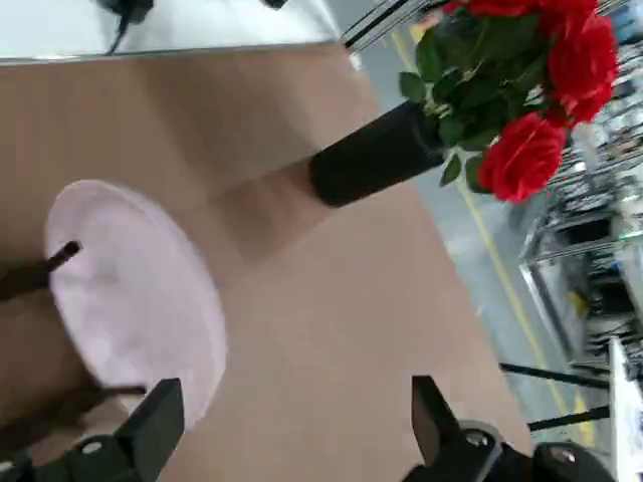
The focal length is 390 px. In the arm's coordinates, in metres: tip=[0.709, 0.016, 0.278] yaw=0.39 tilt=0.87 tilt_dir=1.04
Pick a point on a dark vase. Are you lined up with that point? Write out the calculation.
Dark vase: pixel (376, 155)
Going straight down, the gripper lands at: (114, 385)
Gap right in the picture ≈ 0.252 m
Gap up in the picture ≈ 0.293 m
Picture right, in the arm's axes = (cos(yaw), sin(yaw)) = (cos(0.39), sin(0.39)) = (0.925, 0.380)
Picture up, in the arm's axes = (-sin(yaw), cos(yaw)) = (-0.380, 0.925)
Move = gap right × picture right + gap up × picture up = 0.252 × (0.925, 0.380) + 0.293 × (-0.380, 0.925) = (0.122, 0.367) m
Target = tip + move = (0.709, 0.016) + (0.122, 0.367) = (0.831, 0.383) m
Length of the move = √(0.122² + 0.367²) = 0.387 m
Lined up (within 0.02 m)? 0.387 ≥ 0.02, so no
